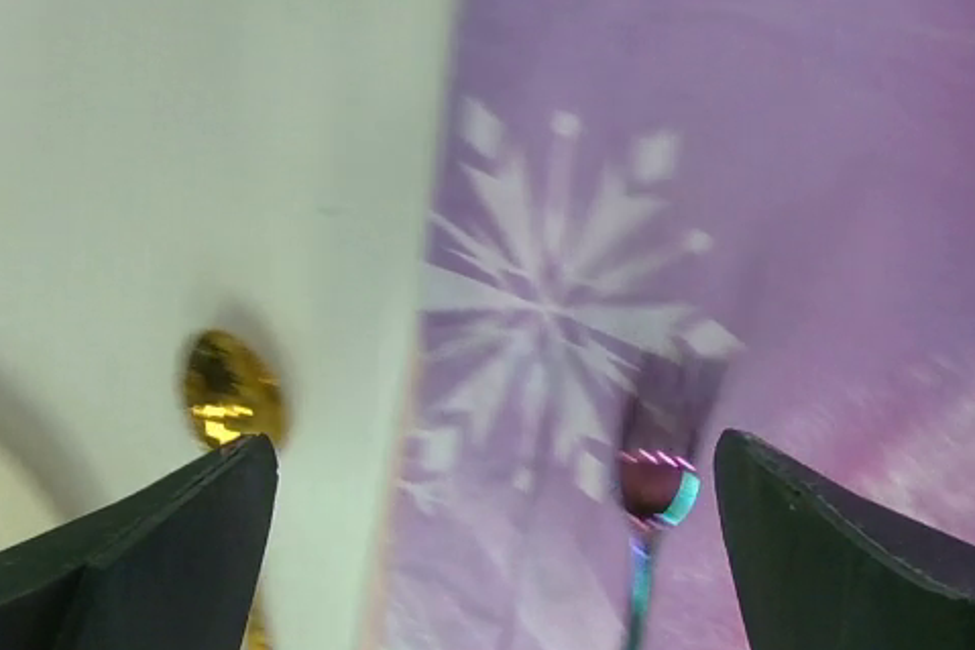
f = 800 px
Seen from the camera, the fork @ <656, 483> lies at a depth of 0.264 m.
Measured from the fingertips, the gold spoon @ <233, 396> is 0.132 m away.
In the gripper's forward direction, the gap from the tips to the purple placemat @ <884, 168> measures 0.122 m.
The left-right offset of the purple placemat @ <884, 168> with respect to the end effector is 0.122 m to the right.
